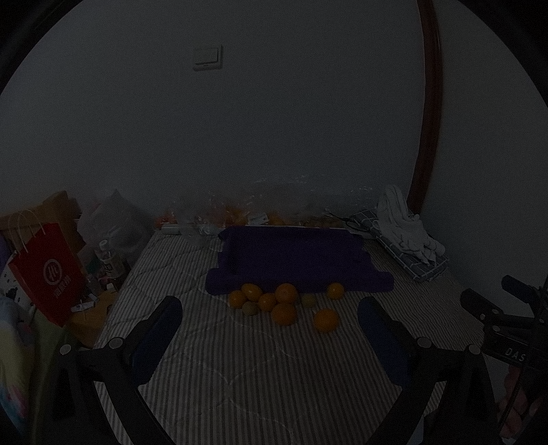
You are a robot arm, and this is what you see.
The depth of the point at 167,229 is 56 cm.
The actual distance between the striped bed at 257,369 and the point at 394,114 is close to 83 cm.
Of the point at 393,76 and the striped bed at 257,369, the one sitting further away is the point at 393,76.
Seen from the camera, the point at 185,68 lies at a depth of 43 cm.
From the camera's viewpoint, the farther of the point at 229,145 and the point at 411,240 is the point at 229,145.
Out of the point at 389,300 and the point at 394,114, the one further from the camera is the point at 394,114.
